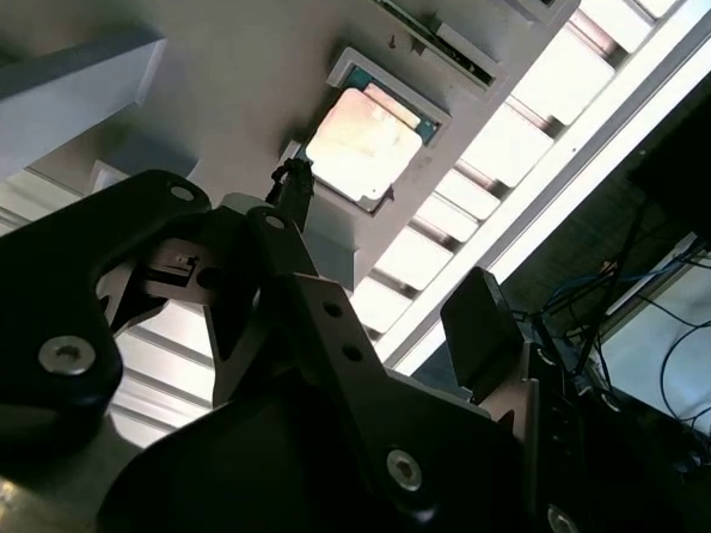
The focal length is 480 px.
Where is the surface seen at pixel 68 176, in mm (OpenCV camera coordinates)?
(-148, -46, 242)

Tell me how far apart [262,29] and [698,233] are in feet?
3.293

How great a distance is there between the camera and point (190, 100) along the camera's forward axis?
219 millimetres

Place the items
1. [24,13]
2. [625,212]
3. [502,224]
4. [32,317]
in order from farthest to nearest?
1. [625,212]
2. [502,224]
3. [24,13]
4. [32,317]

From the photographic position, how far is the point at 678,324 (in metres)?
1.199

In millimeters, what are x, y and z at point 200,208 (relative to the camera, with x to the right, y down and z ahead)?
(-35, -13, 106)

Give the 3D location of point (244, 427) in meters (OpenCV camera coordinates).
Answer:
(-0.016, 0.023, 0.068)

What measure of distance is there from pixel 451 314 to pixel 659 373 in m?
1.438

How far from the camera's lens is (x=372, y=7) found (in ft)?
0.652

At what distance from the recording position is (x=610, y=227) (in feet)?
3.985

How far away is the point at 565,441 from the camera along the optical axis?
8.7 centimetres

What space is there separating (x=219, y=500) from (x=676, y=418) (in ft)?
5.698

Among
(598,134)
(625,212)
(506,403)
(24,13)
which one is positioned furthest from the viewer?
(625,212)

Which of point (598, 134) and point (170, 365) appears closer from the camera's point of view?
point (598, 134)

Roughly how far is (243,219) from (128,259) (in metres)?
0.033

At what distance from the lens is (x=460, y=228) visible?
264mm

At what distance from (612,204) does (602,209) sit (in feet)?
0.080

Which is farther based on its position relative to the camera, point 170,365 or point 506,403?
point 170,365

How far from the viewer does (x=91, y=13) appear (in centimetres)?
20.1

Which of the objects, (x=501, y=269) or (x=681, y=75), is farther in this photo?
(x=501, y=269)

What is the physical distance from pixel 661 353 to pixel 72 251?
1.482 m

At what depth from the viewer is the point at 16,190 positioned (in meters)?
0.249

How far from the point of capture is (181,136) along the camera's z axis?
0.749 ft
